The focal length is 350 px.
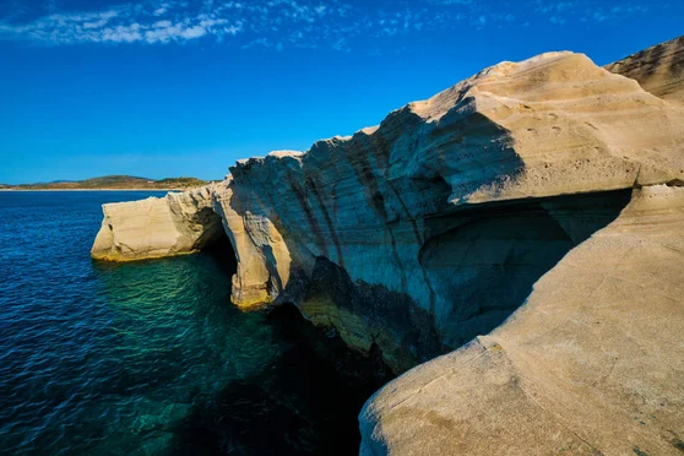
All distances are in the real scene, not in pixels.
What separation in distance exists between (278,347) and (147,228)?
20.2 m

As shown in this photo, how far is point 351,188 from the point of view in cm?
1175

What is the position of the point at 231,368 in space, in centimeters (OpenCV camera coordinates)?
(-391, 495, 1205)

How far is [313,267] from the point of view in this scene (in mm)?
15251

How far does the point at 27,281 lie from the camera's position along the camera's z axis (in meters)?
21.3

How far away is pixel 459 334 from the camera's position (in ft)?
29.8

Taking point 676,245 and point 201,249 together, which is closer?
point 676,245

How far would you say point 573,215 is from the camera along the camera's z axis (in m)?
6.69

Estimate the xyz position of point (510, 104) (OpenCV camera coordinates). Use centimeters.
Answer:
(309, -226, 646)

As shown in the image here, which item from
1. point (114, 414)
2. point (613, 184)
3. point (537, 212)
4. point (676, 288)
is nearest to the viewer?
point (676, 288)

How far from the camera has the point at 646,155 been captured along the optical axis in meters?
5.83

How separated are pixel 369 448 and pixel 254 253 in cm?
1636

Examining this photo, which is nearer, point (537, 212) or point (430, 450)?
point (430, 450)

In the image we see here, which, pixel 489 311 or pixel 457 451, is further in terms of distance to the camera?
pixel 489 311

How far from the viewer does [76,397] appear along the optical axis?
10.4 meters

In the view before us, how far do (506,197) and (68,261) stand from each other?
31776mm

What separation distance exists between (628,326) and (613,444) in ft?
5.87

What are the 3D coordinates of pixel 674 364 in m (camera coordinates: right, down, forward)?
(3.13, 1.29, 3.32)

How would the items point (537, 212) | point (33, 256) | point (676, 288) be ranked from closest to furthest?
point (676, 288) < point (537, 212) < point (33, 256)

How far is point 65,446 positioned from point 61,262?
75.1 ft

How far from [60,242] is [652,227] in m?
44.0

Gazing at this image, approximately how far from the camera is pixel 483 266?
8880 millimetres

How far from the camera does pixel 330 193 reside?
12750 millimetres
